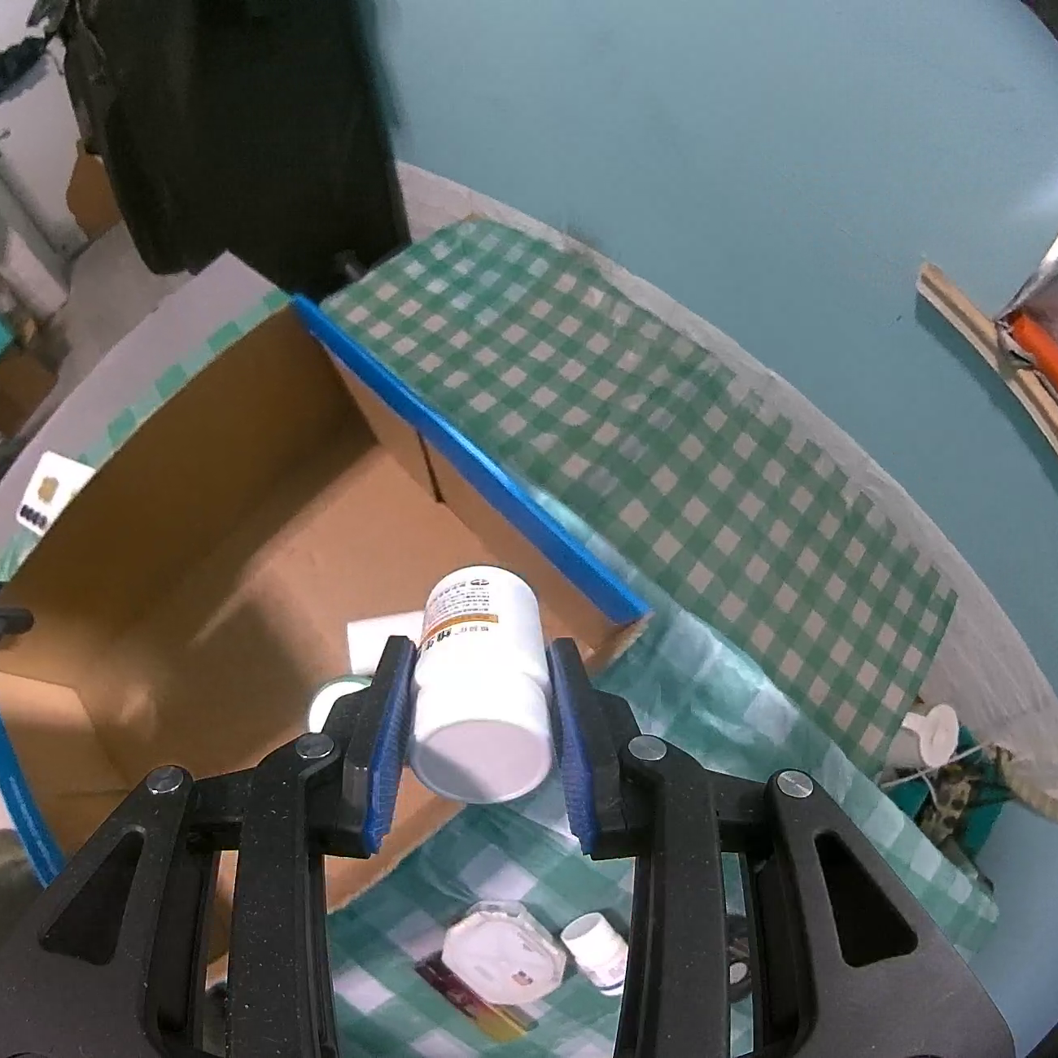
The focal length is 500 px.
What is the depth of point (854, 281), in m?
0.43
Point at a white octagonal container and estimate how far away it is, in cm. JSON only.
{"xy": [501, 953], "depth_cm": 18.8}
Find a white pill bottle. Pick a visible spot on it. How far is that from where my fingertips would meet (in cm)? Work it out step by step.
Where the fingertips would meet: pixel (484, 664), depth ≈ 12.9 cm
White pill bottle: pixel (485, 676), depth ≈ 9.3 cm
Forward = object depth - fingertip depth = 9.3 - 12.9 = -3.6 cm
Right of the fingertips ≈ 0.0 cm
Down from the fingertips ≈ -0.8 cm
Distance = √(forward² + right² + down²) = √((-3.6)² + 0.0² + (-0.8)²) = 3.7 cm
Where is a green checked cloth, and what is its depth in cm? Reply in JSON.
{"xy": [664, 456], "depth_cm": 65.3}
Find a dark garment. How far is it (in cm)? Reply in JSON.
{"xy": [257, 123], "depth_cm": 62.7}
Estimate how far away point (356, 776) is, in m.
0.07
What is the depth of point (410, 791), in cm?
24.1
